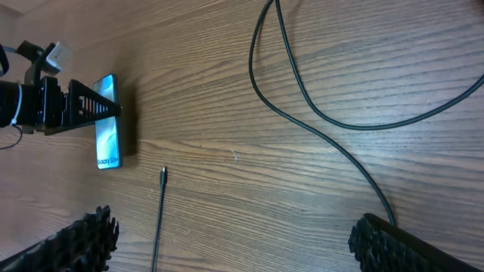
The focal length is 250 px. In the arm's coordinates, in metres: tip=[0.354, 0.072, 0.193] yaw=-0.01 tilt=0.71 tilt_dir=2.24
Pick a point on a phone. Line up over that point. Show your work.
Phone: at (108, 147)
Going straight down, the gripper lands at: (326, 183)
Error right in the picture ≈ -0.337 m
Error up in the picture ≈ 0.044 m
Picture right, in the arm's axes = (cos(yaw), sin(yaw)) = (cos(-0.01), sin(-0.01)) = (1.000, -0.010)
Picture up, in the arm's axes = (-sin(yaw), cos(yaw)) = (0.010, 1.000)
Move = error right × picture right + error up × picture up = -0.337 × (1.000, -0.010) + 0.044 × (0.010, 1.000) = (-0.337, 0.047) m
Goal = tip + move = (0.354, 0.072) + (-0.337, 0.047) = (0.017, 0.119) m
Distance to move = √((-0.337)² + 0.047²) = 0.340 m
Already lined up (within 0.02 m)? 0.340 ≥ 0.02, so no
